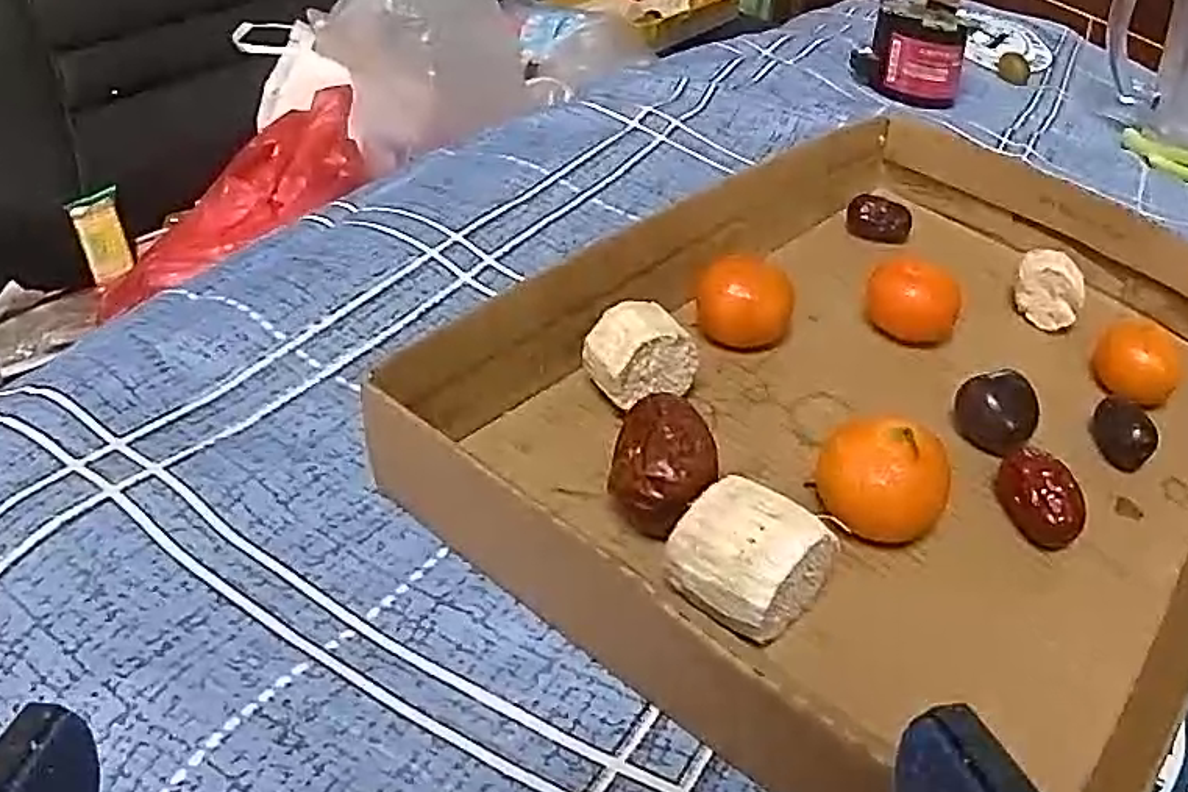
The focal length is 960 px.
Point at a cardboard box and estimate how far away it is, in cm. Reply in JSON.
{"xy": [1079, 650], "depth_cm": 21.4}
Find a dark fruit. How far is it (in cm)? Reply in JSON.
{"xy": [1035, 488], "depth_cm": 23.7}
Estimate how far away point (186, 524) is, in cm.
23.4
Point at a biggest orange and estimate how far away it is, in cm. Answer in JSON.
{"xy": [879, 467], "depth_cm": 22.8}
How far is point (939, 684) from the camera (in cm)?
20.8
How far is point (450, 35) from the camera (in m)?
0.82
